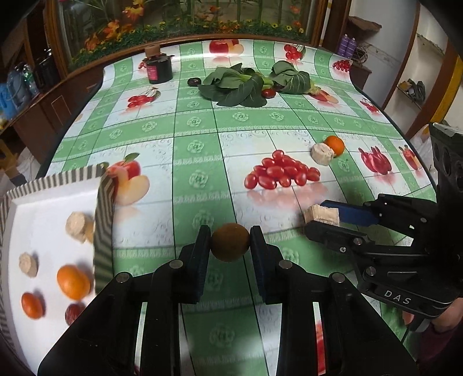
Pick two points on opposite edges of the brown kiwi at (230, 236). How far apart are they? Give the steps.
Physical size ≈ 2.7 cm
Edge pixels: (228, 262), (232, 222)
Size in the image = √((232 − 228)² + (262 − 222)²) = 40 px
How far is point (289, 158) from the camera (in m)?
0.210
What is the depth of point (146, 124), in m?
0.235
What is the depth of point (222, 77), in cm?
25.3
